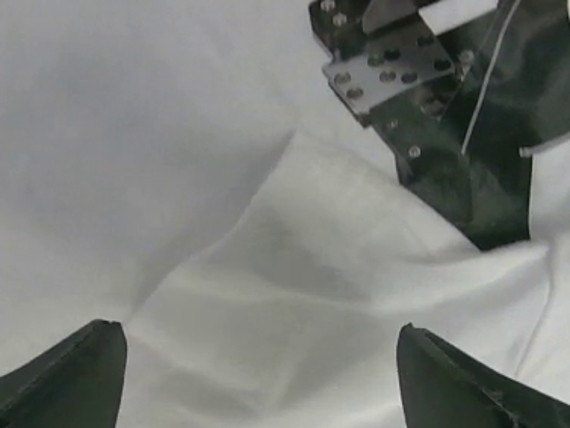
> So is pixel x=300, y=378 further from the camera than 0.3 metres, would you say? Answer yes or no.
no
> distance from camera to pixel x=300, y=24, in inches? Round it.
6
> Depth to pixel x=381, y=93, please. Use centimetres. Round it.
16
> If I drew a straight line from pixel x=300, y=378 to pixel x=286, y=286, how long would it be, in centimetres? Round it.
3
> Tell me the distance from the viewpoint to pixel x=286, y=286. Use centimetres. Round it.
18
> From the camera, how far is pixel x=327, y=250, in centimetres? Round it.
18
